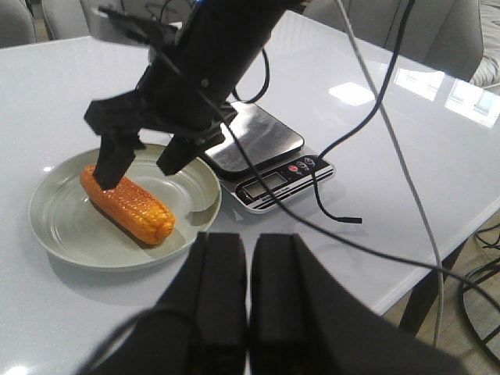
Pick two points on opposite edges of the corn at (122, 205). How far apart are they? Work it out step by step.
True span ≈ 4.2 cm
Opposite edges: (113, 219), (138, 186)
Apparent span = √((138 − 113)² + (219 − 186)²) = 41 px
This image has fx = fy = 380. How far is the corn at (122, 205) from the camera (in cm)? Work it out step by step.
Depth = focal length × true span / apparent span = 380 × 4.2 / 41 = 38.9 cm
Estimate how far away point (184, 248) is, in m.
0.379
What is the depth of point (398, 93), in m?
0.746
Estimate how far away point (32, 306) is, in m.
0.339
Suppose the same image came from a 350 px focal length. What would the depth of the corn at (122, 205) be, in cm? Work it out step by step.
Depth = focal length × true span / apparent span = 350 × 4.2 / 41 = 35.9 cm
